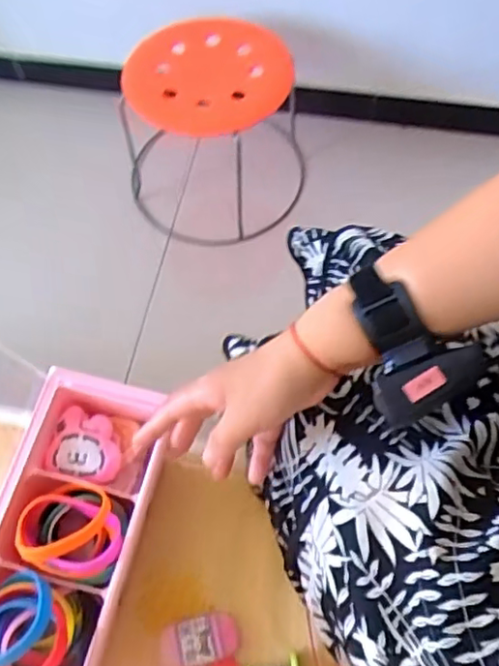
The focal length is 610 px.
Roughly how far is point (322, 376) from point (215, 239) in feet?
2.890

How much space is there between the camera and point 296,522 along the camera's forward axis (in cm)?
47.0

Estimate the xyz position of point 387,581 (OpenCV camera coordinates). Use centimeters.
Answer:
(8.7, 15.7, 39.5)

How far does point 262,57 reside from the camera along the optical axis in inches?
37.24

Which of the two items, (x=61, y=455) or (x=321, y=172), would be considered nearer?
(x=61, y=455)

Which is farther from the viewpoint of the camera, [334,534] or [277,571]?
[277,571]

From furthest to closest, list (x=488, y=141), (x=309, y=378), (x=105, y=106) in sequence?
(x=105, y=106), (x=488, y=141), (x=309, y=378)

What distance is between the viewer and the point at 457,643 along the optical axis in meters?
0.364

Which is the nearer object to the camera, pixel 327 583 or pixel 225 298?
pixel 327 583

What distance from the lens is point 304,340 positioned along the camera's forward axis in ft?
1.321

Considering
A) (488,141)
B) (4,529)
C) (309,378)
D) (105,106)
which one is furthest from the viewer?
(105,106)

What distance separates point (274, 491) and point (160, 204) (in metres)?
0.802

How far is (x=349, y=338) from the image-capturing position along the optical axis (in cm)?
39.2

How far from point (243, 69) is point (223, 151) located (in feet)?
0.482

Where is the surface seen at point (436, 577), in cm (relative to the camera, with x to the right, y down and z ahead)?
(11.3, 14.7, 37.7)

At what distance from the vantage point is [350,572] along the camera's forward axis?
0.409 meters

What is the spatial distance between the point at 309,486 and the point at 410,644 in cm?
11.8

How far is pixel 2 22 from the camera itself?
114.8cm

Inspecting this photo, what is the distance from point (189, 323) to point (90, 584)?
842 millimetres

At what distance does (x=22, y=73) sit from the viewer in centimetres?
124.8

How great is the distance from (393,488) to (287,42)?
2.695 ft

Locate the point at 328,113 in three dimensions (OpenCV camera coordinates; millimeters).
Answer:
(159, -441, 1199)

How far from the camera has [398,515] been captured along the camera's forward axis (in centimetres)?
40.4
